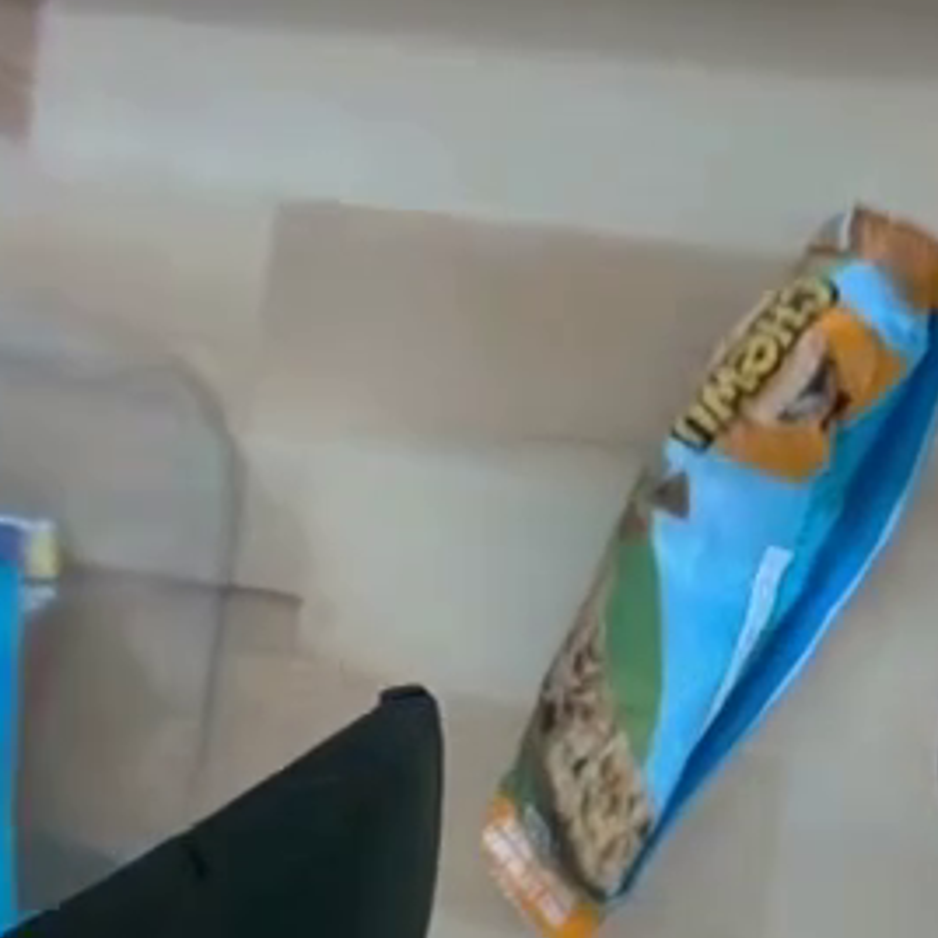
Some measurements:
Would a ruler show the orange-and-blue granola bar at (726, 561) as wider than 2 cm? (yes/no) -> Yes
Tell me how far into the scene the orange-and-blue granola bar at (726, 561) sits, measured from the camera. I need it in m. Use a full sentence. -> In camera coordinates, the orange-and-blue granola bar at (726, 561) has a depth of 0.184 m.
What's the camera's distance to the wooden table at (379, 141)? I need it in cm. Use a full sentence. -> From the lens, the wooden table at (379, 141) is about 20.8 cm away.
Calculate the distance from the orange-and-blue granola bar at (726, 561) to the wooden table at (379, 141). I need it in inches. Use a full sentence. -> distance from the orange-and-blue granola bar at (726, 561) to the wooden table at (379, 141) is roughly 4.0 in
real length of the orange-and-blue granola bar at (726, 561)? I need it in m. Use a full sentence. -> At its longest, the orange-and-blue granola bar at (726, 561) measures roughly 0.129 m.
